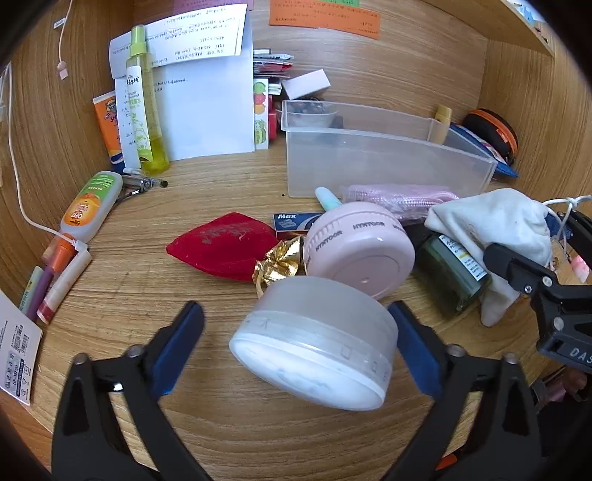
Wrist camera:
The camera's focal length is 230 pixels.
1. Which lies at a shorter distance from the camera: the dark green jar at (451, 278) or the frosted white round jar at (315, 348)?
The frosted white round jar sits closer.
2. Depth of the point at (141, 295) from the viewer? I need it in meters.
It's about 0.135 meters away.
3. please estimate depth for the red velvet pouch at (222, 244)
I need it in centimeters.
Close to 14.4 centimeters.
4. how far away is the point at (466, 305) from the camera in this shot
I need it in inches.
Roughly 4.5 inches.
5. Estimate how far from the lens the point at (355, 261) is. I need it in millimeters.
It's roughly 105 millimeters from the lens.
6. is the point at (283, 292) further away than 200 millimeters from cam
No
